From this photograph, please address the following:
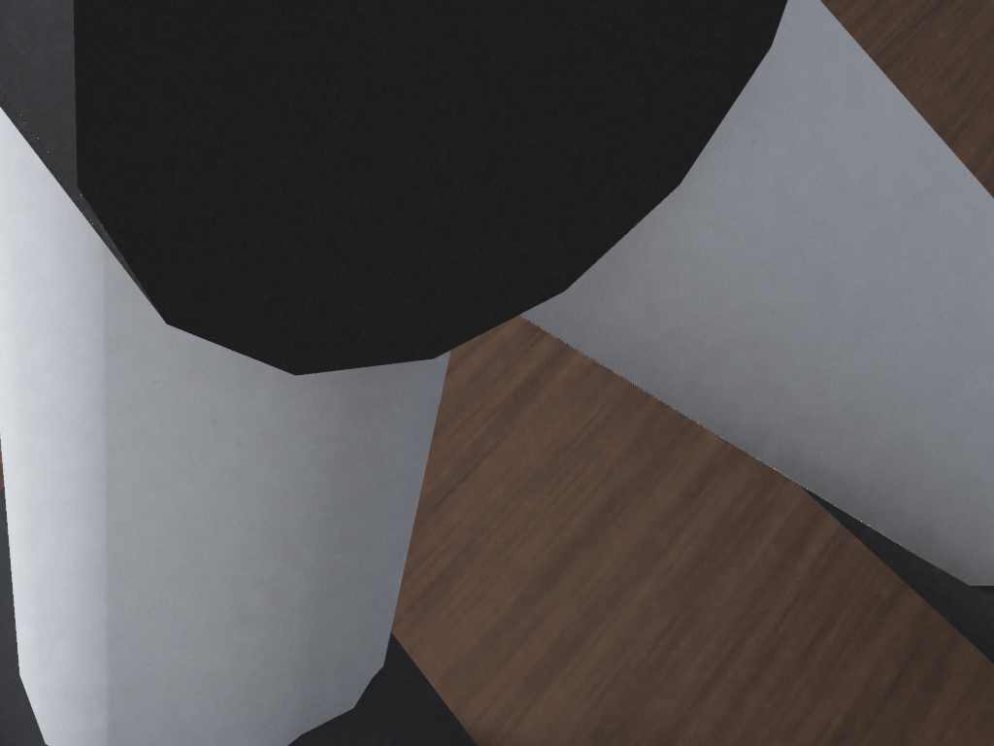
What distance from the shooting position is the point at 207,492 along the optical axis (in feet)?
0.679

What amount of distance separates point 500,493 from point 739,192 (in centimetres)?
30.5

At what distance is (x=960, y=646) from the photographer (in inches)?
17.95

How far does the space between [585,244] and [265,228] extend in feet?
0.182

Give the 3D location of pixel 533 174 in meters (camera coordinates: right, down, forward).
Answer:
(0.005, -0.026, 0.170)

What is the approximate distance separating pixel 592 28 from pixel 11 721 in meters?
0.204

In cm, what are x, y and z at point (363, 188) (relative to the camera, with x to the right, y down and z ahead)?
(-1.6, -2.1, 15.3)

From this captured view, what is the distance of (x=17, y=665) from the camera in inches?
11.14

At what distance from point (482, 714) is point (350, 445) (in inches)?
9.71

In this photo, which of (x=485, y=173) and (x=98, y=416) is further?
(x=98, y=416)

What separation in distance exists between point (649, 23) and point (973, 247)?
0.114 m

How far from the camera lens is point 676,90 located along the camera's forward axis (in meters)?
0.177

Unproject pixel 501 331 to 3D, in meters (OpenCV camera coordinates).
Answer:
(0.002, -0.018, 0.555)

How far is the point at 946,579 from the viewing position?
36.4cm

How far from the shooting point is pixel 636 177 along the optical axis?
0.184 metres

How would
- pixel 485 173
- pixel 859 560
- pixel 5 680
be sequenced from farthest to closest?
pixel 859 560
pixel 5 680
pixel 485 173

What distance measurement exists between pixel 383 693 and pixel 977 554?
0.151 m

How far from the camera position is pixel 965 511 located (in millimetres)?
300

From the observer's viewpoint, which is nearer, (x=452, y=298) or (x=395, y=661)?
(x=452, y=298)

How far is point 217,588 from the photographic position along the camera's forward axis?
0.730ft

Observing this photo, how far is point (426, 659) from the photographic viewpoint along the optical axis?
0.450 m

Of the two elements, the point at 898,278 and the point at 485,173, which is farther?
the point at 898,278

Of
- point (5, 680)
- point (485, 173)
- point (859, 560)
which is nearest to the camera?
point (485, 173)
